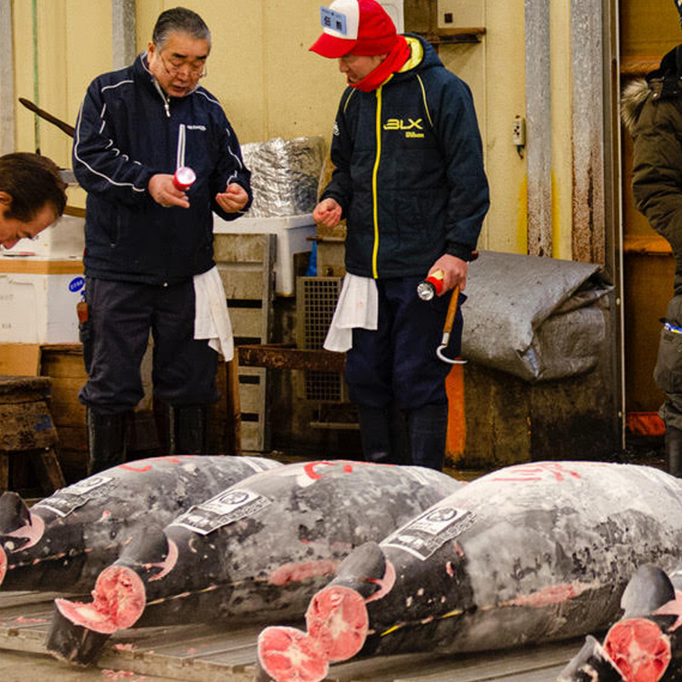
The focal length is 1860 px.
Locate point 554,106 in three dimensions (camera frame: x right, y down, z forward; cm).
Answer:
(98, -108, 854)

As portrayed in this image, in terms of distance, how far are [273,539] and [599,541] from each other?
819mm

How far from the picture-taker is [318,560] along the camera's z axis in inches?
185

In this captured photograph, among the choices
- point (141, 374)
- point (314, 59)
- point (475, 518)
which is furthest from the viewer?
point (314, 59)

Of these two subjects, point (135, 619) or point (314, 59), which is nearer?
point (135, 619)

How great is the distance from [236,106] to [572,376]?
246cm

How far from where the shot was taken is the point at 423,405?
6.07m

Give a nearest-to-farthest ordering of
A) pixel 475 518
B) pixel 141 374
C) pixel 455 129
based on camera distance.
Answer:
pixel 475 518
pixel 455 129
pixel 141 374

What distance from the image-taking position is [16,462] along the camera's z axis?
777cm

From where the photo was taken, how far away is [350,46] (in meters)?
6.09

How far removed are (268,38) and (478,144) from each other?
3465 mm

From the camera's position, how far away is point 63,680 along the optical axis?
14.9 ft

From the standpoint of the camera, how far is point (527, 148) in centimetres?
861

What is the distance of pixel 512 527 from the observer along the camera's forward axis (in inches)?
173

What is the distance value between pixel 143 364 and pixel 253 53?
2.23 metres

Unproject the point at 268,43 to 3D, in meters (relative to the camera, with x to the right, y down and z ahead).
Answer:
(-0.37, -1.51, 9.38)

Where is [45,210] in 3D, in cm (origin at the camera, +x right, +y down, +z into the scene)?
(-76, -34, 477)

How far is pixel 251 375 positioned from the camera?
875cm

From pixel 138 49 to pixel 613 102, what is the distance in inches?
104

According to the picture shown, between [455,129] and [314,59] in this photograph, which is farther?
[314,59]

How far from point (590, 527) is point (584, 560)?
89 mm

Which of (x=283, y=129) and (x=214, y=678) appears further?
(x=283, y=129)

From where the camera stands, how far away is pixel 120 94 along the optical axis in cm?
648
